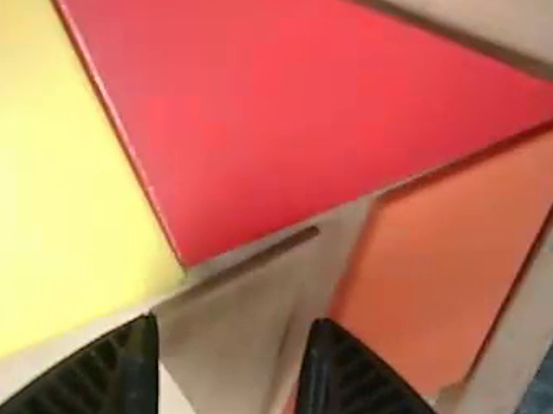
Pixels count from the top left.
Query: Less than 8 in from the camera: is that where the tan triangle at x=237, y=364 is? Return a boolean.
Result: True
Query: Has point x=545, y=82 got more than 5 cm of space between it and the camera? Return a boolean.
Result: True
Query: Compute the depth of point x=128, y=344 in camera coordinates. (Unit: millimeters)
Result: Estimated at 114 mm.
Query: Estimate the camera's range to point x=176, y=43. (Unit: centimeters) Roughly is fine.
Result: Looks like 11 cm.
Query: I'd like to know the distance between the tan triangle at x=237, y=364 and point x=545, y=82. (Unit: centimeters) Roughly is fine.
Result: ~7 cm
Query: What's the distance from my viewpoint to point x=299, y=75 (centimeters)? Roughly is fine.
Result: Looks like 12 cm.
